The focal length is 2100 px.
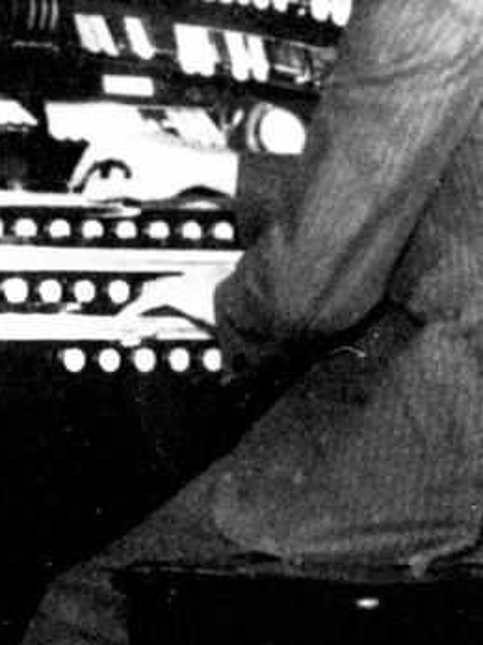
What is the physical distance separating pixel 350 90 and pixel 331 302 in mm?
192

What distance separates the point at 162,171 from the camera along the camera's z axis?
237 centimetres

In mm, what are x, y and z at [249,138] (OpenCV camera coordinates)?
(12, -271, 3105)

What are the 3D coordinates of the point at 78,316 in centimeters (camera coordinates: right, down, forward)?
(-21, -1, 267)

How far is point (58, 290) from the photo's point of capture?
8.72 ft

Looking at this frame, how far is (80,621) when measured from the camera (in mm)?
1959

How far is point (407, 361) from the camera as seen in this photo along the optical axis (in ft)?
6.51

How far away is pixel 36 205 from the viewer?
2.66m

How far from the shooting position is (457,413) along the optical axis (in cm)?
198

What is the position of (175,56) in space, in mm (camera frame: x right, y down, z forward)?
(-97, -390, 3104)

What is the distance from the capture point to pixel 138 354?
8.90 ft

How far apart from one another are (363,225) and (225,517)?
0.34 meters

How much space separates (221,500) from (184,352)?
2.20 ft

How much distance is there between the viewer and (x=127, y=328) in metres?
2.69

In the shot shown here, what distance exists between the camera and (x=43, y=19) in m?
3.05

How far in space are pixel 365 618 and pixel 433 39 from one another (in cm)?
53
